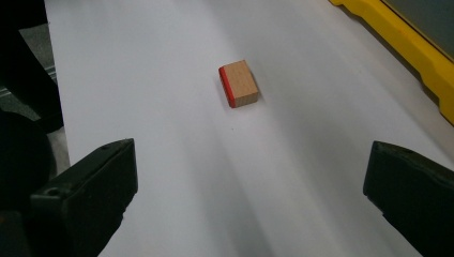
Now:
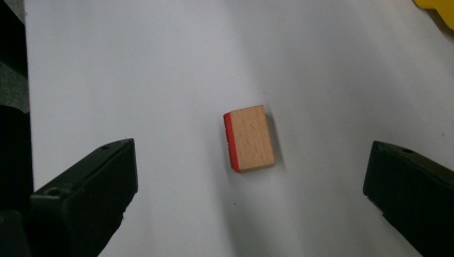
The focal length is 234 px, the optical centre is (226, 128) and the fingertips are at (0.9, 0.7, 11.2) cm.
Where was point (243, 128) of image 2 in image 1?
[233, 74]
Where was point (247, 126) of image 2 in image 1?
[236, 73]
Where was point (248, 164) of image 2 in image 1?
[240, 94]
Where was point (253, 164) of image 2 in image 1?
[243, 94]
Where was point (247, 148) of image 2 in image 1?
[238, 85]
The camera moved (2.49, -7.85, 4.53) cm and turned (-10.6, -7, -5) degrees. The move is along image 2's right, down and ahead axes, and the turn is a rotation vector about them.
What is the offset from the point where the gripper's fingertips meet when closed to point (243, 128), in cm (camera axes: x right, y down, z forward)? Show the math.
Same point in image 1: (233, 74)
Lens distortion: small
Corrected for the turn = (233, 74) rotated by (10.6, 7, 5) degrees = (270, 27)
Parallax in y = 27 - 128 = -101 px
Pixels from centre = 27 - 128 = -101 px
Depth = (focal length · move down - pixels from centre · move ahead) / parallax = (234 · (-7.85) - (-101) · 4.53) / (-101) = (-1836.9 - (-457.53)) / (-101) = -1379.37 / (-101) = 13.7 cm
Right of the camera = (x - centre x) · depth / focal length = (243 - 226) · 13.7 / 234 = 1.0 cm
Down from the camera = (y - centre y) · depth / focal length = (128 - 128) · 13.7 / 234 = 0.0 cm
From the fingertips = (right, down, depth) - fingertips = (1.0, 0.0, 13.7) - (0.9, 0.7, 11.2) = (0.1, -0.7, 2.5) cm
Between the fingers? no
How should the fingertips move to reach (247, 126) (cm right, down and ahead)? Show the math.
Same point in image 1: (236, 73)
Lens distortion: small
Corrected for the turn = (236, 73) rotated by (10.6, 7, 5) degrees = (274, 26)
Parallax in y = 26 - 126 = -100 px
Pixels from centre = 26 - 128 = -102 px
Depth = (focal length · move down - pixels from centre · move ahead) / parallax = (234 · (-7.85) - (-102) · 4.53) / (-100) = (-1836.9 - (-462.06)) / (-100) = -1374.84 / (-100) = 13.7 cm
Right of the camera = (x - centre x) · depth / focal length = (247 - 226) · 13.7 / 234 = 1.2 cm
Down from the camera = (y - centre y) · depth / focal length = (126 - 128) · 13.7 / 234 = -0.1 cm
From the fingertips = (right, down, depth) - fingertips = (1.2, -0.1, 13.7) - (0.9, 0.7, 11.2) = (0.3, -0.8, 2.5) cm
Between the fingers? no
